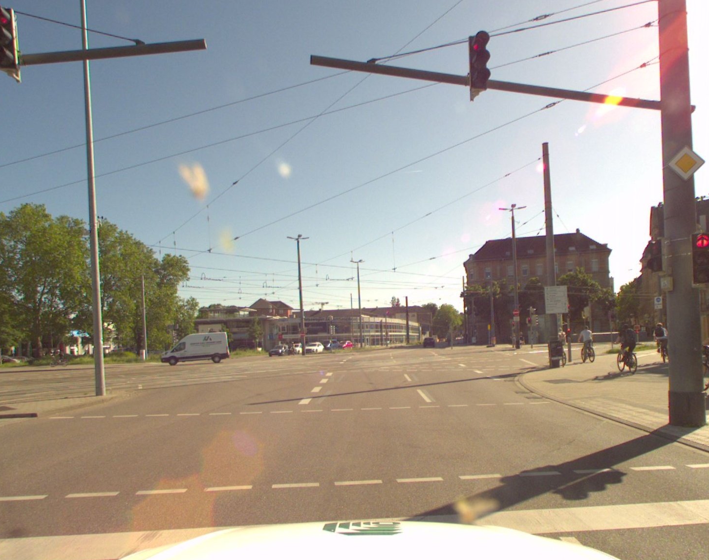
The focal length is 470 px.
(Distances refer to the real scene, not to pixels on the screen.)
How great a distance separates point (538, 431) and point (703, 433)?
2382mm

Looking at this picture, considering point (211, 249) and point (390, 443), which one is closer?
point (390, 443)

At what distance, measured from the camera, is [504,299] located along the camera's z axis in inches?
3136

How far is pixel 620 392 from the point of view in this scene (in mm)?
11987

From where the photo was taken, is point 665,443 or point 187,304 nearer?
point 665,443

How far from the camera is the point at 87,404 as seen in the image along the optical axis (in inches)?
473

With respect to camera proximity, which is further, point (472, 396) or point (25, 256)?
point (25, 256)

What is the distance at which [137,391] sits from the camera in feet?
52.4

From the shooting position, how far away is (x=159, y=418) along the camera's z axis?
987 centimetres

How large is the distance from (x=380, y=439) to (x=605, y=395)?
7.53m

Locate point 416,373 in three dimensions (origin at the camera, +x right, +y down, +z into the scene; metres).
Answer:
(2.78, 4.14, 20.73)

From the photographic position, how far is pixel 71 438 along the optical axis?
7.97m

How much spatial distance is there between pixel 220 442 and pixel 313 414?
314cm

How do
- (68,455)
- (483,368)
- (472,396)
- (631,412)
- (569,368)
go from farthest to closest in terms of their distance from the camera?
(483,368) > (569,368) > (472,396) > (631,412) > (68,455)

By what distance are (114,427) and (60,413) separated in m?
3.19

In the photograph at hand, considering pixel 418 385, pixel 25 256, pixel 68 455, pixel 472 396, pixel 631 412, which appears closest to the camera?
pixel 68 455

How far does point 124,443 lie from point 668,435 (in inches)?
336

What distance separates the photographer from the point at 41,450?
22.4 feet

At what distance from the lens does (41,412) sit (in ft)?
34.0

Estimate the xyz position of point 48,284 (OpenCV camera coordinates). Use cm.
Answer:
(-4085, 81, 6384)

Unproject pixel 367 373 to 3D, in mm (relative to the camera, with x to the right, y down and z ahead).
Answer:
(606, 4265, 21448)

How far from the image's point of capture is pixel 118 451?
6798 millimetres

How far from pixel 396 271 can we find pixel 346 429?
21.2 metres
